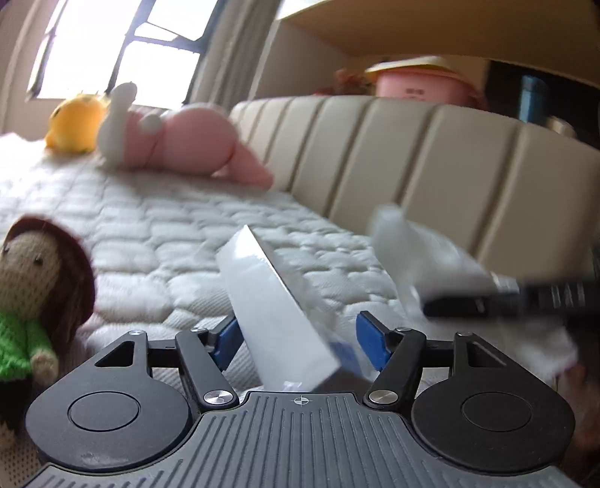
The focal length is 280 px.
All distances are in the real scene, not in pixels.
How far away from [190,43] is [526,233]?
2325 millimetres

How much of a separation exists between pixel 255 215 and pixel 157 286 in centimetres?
29.8

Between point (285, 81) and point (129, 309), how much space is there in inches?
58.30

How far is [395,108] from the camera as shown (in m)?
0.560

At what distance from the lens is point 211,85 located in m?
1.803

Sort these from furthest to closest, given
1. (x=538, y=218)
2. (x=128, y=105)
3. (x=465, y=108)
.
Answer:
(x=128, y=105), (x=465, y=108), (x=538, y=218)

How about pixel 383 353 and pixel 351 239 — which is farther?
pixel 351 239

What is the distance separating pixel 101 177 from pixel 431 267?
0.623 m

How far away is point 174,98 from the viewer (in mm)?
1797

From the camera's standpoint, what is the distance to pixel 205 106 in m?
0.659

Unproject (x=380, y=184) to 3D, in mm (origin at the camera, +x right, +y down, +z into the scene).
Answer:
(173, -134, 579)

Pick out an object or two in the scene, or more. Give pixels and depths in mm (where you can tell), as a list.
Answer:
- knitted doll (34, 285)
- beige padded headboard (413, 158): 519 mm
- quilted mattress (158, 233): 319 mm
- white tissue pack (274, 300)

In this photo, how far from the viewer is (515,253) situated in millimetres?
353

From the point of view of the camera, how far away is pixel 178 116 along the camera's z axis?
2.044 feet

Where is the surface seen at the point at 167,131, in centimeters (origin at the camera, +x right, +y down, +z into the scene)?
(-33.7, -29.2, 61.1)

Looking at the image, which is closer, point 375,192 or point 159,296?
point 159,296

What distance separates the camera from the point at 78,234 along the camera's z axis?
0.245 meters

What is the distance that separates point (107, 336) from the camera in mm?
143
